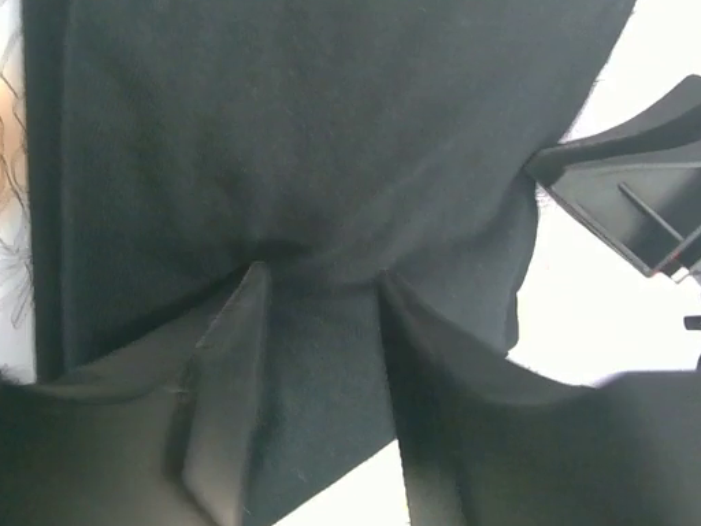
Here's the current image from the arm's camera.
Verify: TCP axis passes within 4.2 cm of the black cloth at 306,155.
Yes
